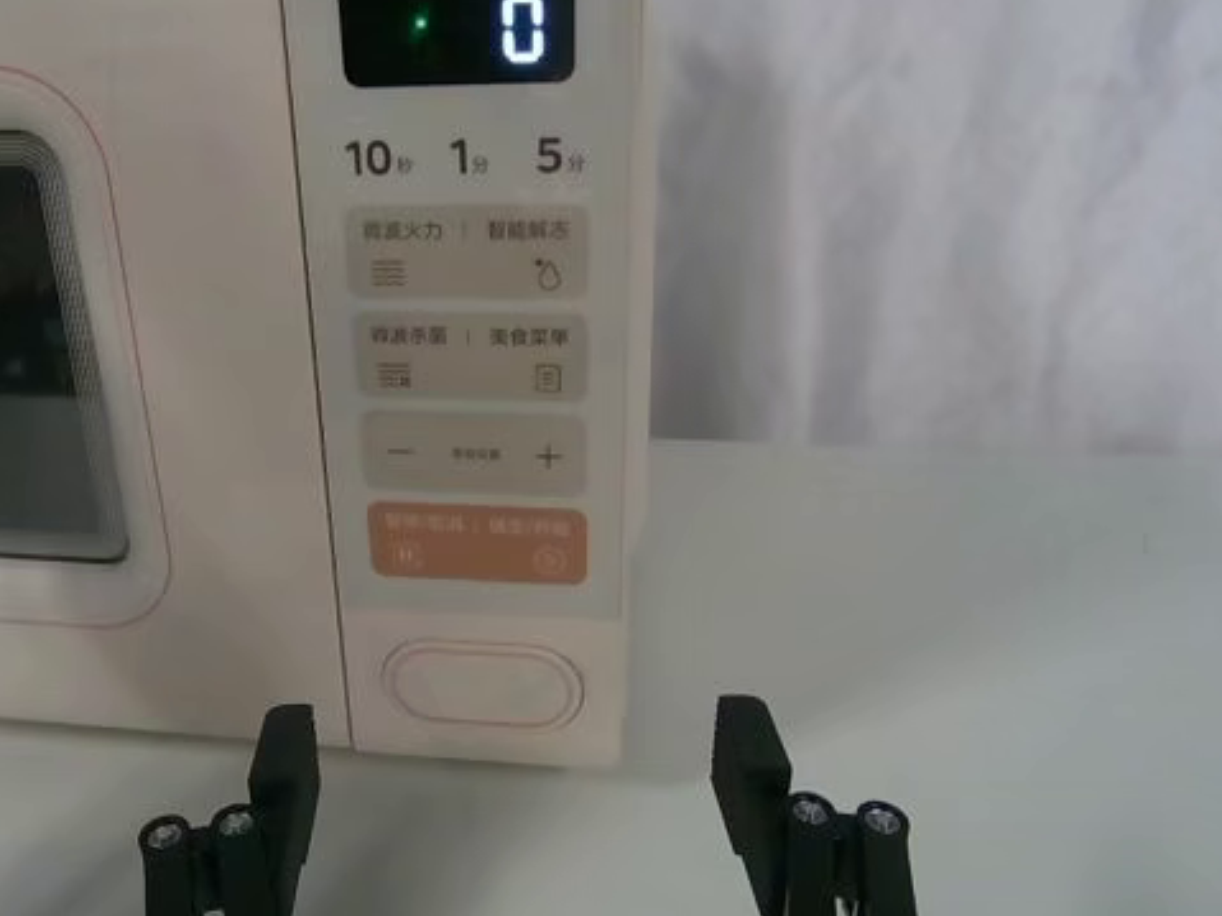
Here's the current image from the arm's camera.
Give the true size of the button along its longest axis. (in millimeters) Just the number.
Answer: 58
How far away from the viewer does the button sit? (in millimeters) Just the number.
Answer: 289
